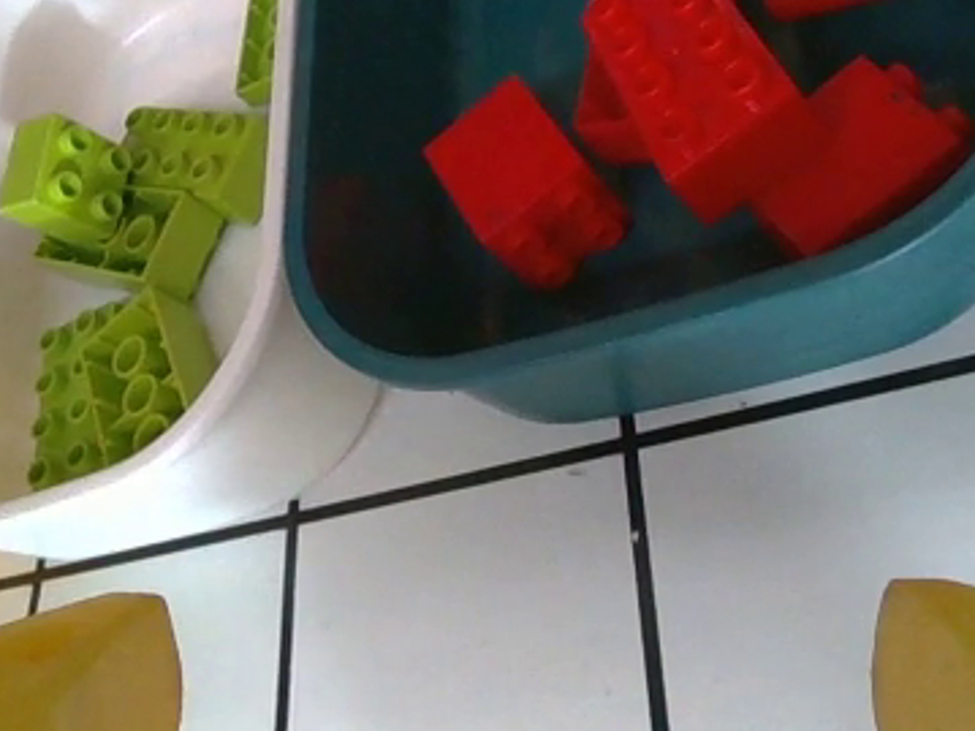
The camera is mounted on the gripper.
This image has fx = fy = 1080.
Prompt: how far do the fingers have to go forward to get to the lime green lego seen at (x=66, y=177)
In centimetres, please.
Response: 24.0

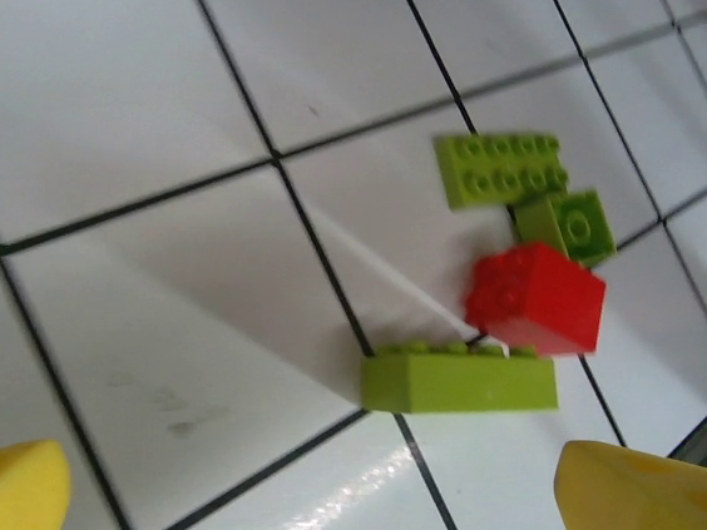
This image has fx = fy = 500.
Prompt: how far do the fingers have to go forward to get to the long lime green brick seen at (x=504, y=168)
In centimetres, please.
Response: 15.1

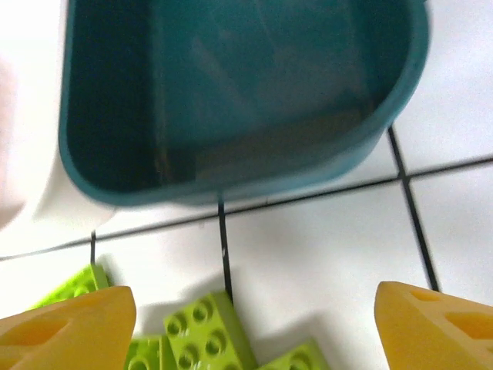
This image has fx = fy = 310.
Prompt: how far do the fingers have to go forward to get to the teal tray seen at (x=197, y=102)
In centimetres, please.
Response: 13.7

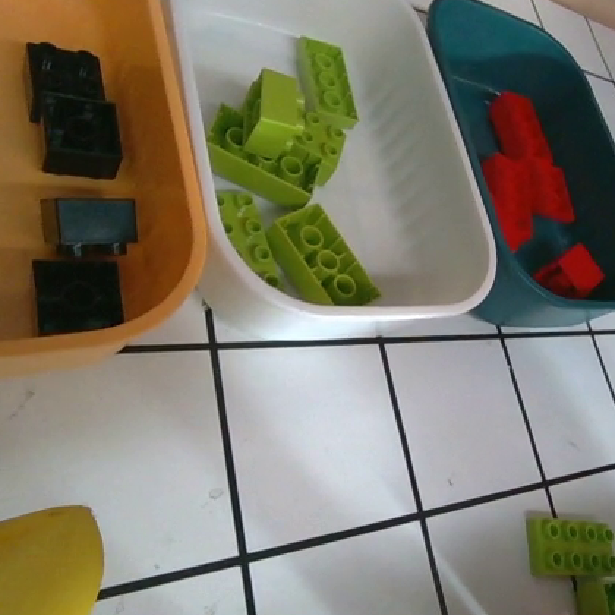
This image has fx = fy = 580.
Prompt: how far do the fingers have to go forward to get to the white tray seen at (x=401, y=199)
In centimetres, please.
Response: 30.4

